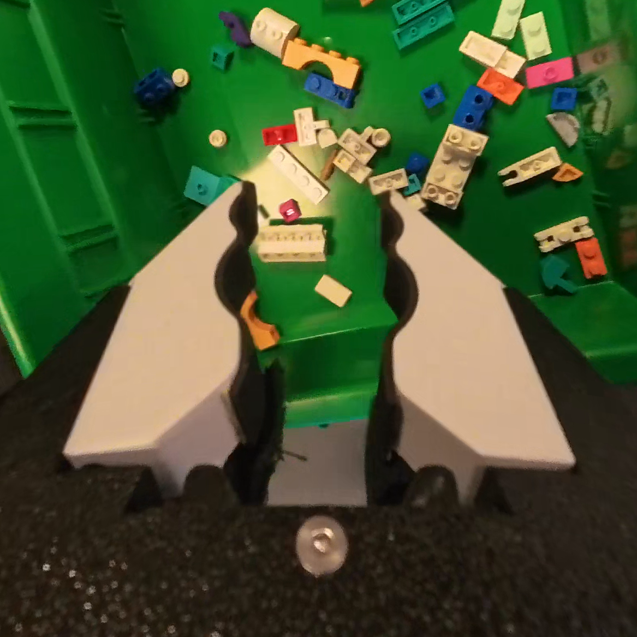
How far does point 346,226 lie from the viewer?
204mm

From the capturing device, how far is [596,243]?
18.0 centimetres

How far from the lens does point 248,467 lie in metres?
0.212

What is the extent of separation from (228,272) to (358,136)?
0.373 feet

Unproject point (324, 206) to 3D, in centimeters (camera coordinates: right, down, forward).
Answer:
(0.3, -5.5, 20.2)

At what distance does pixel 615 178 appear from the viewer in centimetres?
15.5

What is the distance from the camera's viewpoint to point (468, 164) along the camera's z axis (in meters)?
0.176

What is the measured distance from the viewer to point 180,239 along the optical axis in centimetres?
10.5

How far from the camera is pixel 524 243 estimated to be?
0.189 m

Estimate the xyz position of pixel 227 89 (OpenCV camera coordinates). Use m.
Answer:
(-0.043, -0.108, 0.189)

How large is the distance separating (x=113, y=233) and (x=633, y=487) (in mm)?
177

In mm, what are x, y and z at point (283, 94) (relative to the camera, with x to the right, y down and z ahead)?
(-16, -103, 185)

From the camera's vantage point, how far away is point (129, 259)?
0.595ft

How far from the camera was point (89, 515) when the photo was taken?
6.1 centimetres
